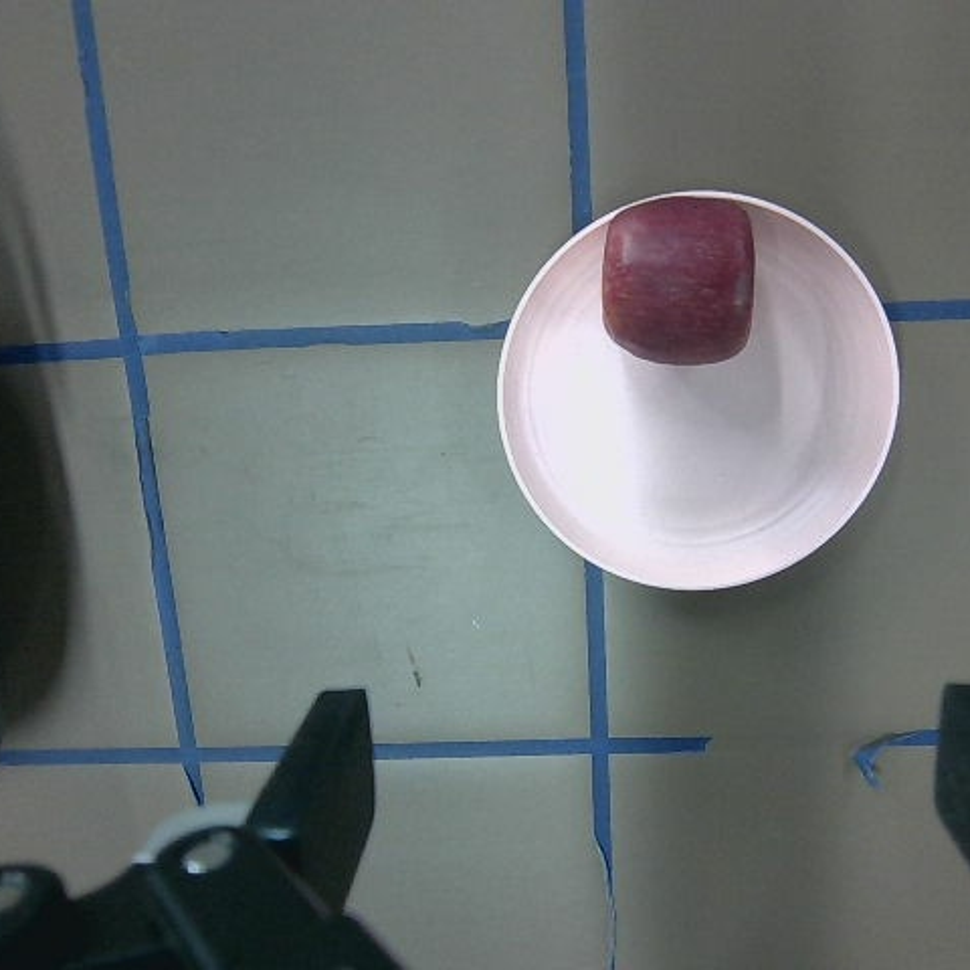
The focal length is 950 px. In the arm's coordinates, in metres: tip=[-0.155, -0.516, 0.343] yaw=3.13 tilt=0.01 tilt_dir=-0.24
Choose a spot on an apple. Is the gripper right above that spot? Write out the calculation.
Apple: pixel (677, 251)
Going straight down, the gripper lands at: (629, 423)
Error right in the picture ≈ 0.020 m
Error up in the picture ≈ 0.083 m
Picture right, in the arm's axes = (cos(yaw), sin(yaw)) = (cos(3.13), sin(3.13)) = (-1.000, 0.012)
Picture up, in the arm's axes = (-sin(yaw), cos(yaw)) = (-0.012, -1.000)
Move = error right × picture right + error up × picture up = 0.020 × (-1.000, 0.012) + 0.083 × (-0.012, -1.000) = (-0.021, -0.083) m
New position = tip + move = (-0.155, -0.516) + (-0.021, -0.083) = (-0.176, -0.599) m
Distance to move = √((-0.021)² + (-0.083)²) = 0.086 m
Lined up (within 0.02 m)? 0.086 ≥ 0.02, so no
